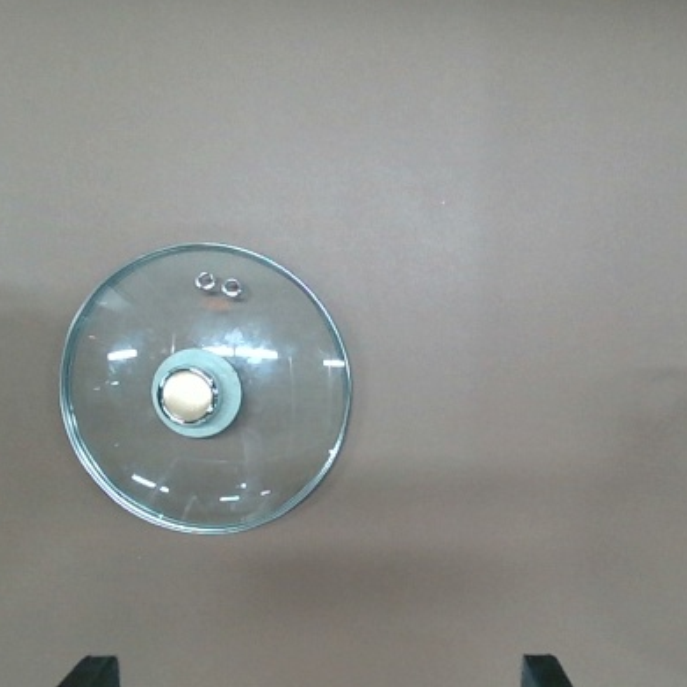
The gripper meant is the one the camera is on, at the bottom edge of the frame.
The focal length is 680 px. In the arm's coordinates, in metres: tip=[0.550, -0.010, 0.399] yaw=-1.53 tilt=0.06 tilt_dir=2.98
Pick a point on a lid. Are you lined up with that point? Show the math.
Lid: at (206, 378)
Spot straight below the gripper: (359, 417)
Gap right in the picture: about -0.112 m
Gap up in the picture: about 0.039 m
Picture right, in the arm's axes = (cos(yaw), sin(yaw)) = (cos(-1.53), sin(-1.53)) = (0.041, -0.999)
Picture up, in the arm's axes = (-sin(yaw), cos(yaw)) = (0.999, 0.041)
Move = gap right * picture right + gap up * picture up = -0.112 * (0.041, -0.999) + 0.039 * (0.999, 0.041) = (0.034, 0.113) m
New position = tip + move = (0.550, -0.010) + (0.034, 0.113) = (0.584, 0.103) m
Distance to move = sqrt(0.034^2 + 0.113^2) = 0.118 m
Lined up (within 0.02 m)? 0.118 >= 0.02, so no
